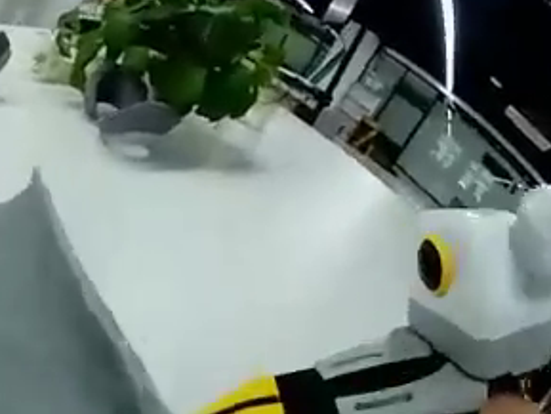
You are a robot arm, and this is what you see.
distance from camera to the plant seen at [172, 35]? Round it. ~0.54m
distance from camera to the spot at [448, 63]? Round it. ~4.84m
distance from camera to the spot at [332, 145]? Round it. ~1.61m
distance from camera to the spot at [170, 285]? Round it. ~0.35m
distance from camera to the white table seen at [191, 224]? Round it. ~0.46m
